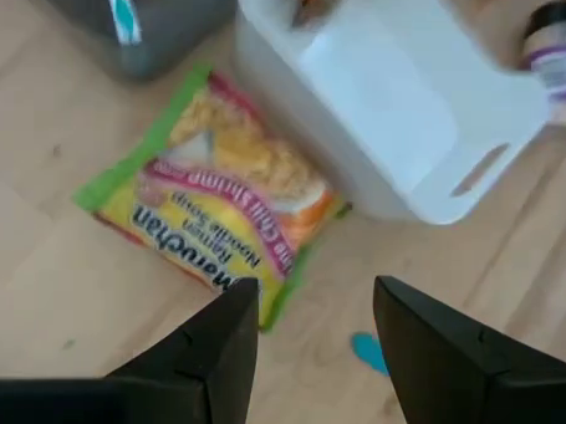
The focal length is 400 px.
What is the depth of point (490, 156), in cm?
30.4
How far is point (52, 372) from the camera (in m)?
0.252
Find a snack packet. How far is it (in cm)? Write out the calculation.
Position in the image: (215, 195)
Edge pixels: (144, 138), (308, 247)
Span in pixels = √((308 - 144)² + (247 - 138)²) = 197 px
Actual span ≈ 12.7 cm
Depth = focal length × actual span / span in pixels = 400 × 12.7 / 197 = 25.8 cm
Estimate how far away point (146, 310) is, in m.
0.270
